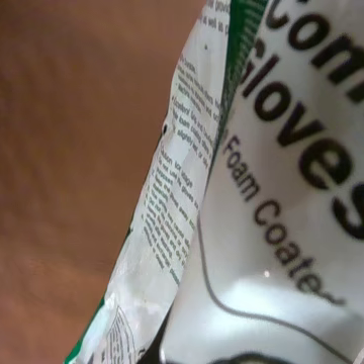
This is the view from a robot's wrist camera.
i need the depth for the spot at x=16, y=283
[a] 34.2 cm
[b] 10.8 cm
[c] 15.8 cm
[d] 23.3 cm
[a]
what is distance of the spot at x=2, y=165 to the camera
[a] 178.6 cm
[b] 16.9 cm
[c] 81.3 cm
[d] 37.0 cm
[d]
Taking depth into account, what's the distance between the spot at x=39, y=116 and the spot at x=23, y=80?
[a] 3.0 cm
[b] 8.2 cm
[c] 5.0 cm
[c]
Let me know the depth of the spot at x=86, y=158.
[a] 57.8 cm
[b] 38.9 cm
[b]
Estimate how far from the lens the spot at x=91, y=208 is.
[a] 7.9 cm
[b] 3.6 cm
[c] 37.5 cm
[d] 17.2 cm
[c]
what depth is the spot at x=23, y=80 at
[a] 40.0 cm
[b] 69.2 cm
[a]
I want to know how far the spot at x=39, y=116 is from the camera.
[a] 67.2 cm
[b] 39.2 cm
[b]
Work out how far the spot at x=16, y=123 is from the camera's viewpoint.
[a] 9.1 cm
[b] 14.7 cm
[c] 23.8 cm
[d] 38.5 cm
[d]
